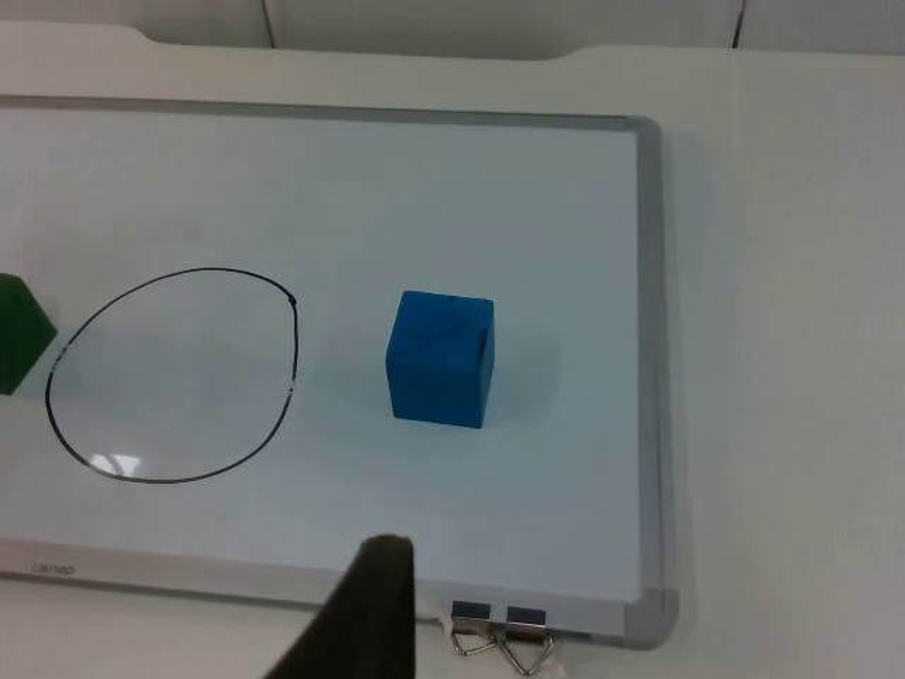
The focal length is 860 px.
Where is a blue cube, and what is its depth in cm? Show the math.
Position in the image: (441, 340)
Opposite edges: (432, 422), (447, 296)
Size in pixels = sqrt((447 - 432)**2 + (422 - 296)**2) = 127 px
Real size ~ 6.9 cm
Distance from the camera = focal length * real size / size in pixels = 860 * 6.9 / 127 = 46.7 cm
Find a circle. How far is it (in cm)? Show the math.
Position in the image: (171, 388)
Opposite edges: (48, 375), (296, 375)
Size in pixels = 296 - 48 = 248 px
Real size ~ 14.5 cm
Distance from the camera = focal length * real size / size in pixels = 860 * 14.5 / 248 = 50.3 cm
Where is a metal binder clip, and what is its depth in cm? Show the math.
Position in the image: (470, 616)
Opposite edges: (451, 629), (489, 629)
Size in pixels = 489 - 451 = 38 px
Real size ~ 1.7 cm
Distance from the camera = focal length * real size / size in pixels = 860 * 1.7 / 38 = 38.5 cm
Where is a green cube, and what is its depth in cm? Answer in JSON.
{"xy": [26, 328], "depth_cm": 49.8}
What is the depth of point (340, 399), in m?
0.48
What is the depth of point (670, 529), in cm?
42.3
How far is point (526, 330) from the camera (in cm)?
50.7
